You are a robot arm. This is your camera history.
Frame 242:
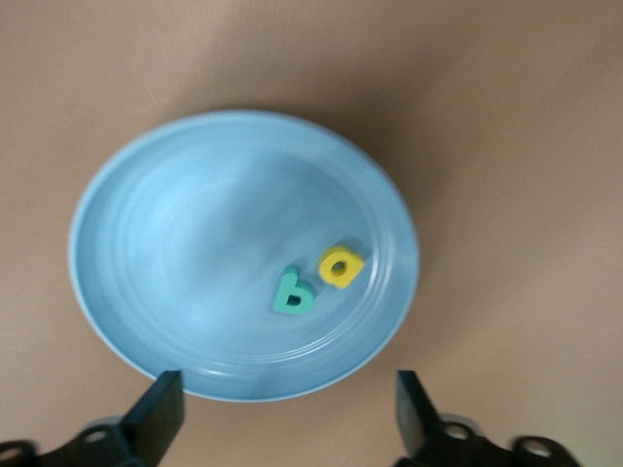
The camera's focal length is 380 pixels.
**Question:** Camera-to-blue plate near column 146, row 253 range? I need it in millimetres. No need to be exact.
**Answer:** ~224 mm

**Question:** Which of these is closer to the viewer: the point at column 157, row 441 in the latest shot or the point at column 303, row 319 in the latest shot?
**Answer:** the point at column 157, row 441 in the latest shot

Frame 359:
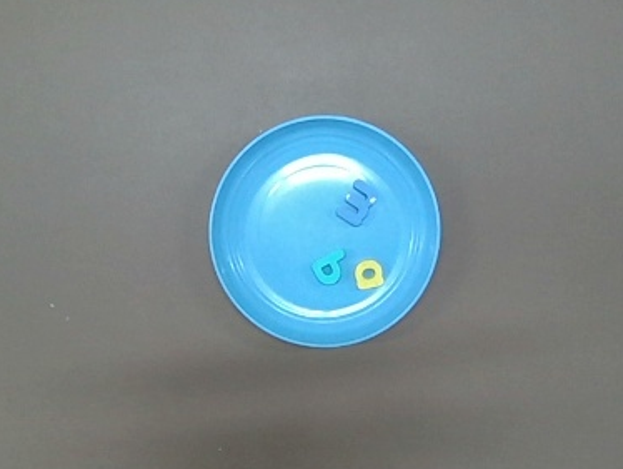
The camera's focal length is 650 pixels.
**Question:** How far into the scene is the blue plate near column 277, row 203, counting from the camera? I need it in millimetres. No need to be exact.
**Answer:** ~567 mm

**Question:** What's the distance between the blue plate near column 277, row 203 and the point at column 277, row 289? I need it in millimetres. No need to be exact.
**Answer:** ~76 mm

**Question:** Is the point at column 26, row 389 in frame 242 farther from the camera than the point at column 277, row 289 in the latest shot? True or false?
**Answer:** false

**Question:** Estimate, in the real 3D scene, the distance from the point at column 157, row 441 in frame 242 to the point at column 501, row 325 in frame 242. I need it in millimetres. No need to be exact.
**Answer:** ~252 mm

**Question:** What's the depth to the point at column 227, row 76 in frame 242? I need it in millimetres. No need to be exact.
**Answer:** ~192 mm

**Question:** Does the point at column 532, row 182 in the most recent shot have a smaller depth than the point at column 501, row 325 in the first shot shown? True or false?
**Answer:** false

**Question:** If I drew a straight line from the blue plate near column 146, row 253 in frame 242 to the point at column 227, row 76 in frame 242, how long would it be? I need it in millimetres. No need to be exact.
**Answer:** ~112 mm

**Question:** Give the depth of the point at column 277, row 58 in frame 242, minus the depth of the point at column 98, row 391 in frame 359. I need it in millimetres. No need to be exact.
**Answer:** -385 mm

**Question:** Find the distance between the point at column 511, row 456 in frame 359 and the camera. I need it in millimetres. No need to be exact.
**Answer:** ~591 mm

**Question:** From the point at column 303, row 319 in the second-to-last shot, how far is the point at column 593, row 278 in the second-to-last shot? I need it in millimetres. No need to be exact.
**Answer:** ~213 mm

